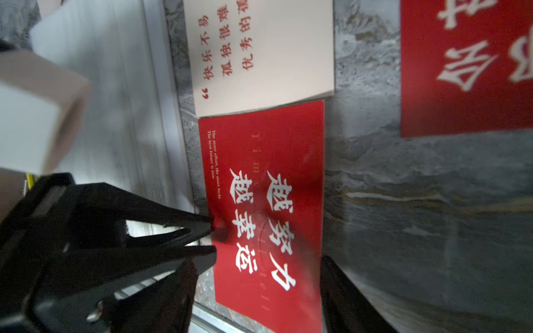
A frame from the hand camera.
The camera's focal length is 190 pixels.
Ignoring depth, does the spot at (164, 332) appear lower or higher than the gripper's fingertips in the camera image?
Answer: lower
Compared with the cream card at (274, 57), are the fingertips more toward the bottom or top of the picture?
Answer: bottom
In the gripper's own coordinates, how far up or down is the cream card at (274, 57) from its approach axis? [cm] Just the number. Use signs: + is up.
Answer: 9.0
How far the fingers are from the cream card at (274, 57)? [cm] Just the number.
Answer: 10.7
